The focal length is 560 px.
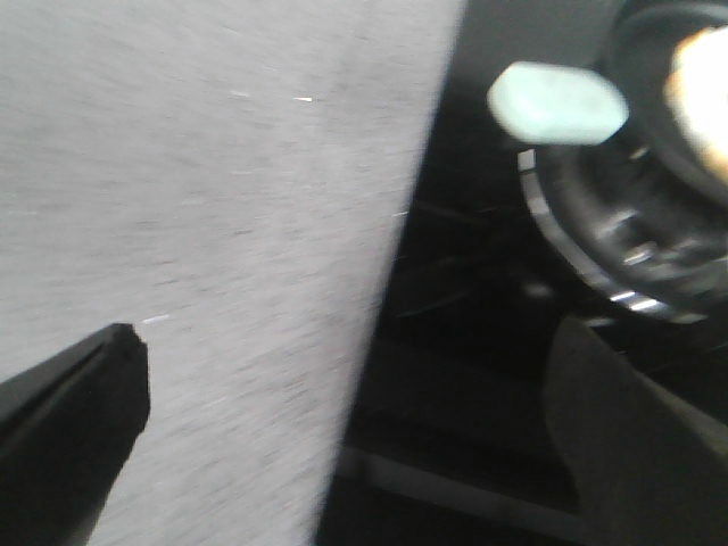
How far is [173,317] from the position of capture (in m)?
0.277

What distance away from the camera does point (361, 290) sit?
0.296 m

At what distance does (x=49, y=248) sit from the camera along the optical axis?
0.935ft

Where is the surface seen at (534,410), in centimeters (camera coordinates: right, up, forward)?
(8.3, -8.0, 27.6)

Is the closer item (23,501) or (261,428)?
(23,501)

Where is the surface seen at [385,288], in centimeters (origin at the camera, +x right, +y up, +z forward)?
(1.1, -2.2, 29.7)

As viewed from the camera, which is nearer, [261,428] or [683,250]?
[261,428]

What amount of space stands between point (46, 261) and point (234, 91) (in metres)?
0.144

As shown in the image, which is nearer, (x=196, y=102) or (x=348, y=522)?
(x=348, y=522)

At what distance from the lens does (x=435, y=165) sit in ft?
1.101

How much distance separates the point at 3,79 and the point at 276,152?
0.165 meters

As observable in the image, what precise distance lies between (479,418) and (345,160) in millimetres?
162

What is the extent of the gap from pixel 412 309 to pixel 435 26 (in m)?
0.213

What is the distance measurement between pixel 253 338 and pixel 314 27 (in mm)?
219

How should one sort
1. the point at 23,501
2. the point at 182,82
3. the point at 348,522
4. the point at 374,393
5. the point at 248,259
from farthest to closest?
the point at 182,82
the point at 248,259
the point at 374,393
the point at 348,522
the point at 23,501

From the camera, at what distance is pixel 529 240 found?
1.048 ft

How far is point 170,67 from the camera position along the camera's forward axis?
0.347 m

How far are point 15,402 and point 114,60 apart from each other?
32.5 centimetres

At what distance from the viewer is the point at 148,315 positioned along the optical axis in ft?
0.905

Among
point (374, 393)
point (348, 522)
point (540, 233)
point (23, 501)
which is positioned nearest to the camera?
point (23, 501)

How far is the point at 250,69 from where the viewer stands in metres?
0.354

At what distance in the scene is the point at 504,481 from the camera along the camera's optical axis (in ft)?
0.854

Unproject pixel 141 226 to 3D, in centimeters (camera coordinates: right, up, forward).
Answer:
(-11.8, 1.1, 29.7)
